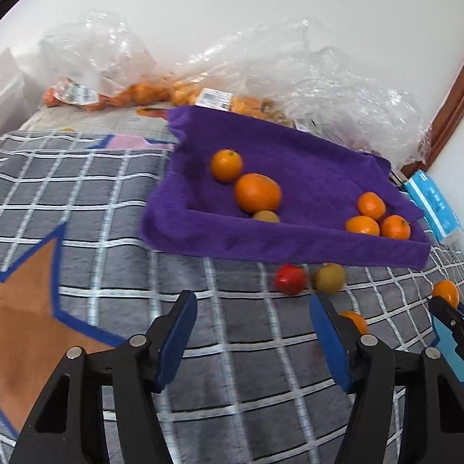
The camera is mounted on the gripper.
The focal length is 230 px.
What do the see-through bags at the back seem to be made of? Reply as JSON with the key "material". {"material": "plastic"}
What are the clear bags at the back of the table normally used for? They are normally used for carrying and storing things such as fruit.
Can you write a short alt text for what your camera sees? Robot gripper fingers reach over a grey checked cloth towards small round fruits, some of them in a purple cloth-covered tray.
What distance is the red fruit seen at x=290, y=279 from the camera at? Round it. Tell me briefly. I'd estimate 0.16 m.
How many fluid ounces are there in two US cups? There are 16 US fluid ounces in two US cups.
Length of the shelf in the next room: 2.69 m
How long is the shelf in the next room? The shelf in the next room is 2.69 m long.
